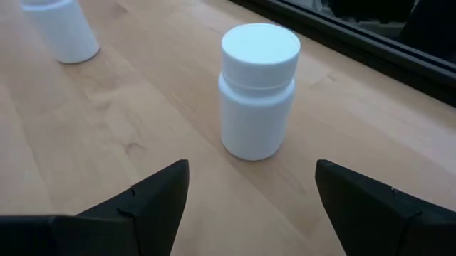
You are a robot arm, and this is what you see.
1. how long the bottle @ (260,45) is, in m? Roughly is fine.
About 0.08 m.
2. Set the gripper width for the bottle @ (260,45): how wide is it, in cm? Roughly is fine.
About 4 cm.
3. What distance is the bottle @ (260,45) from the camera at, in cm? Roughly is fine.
About 10 cm.
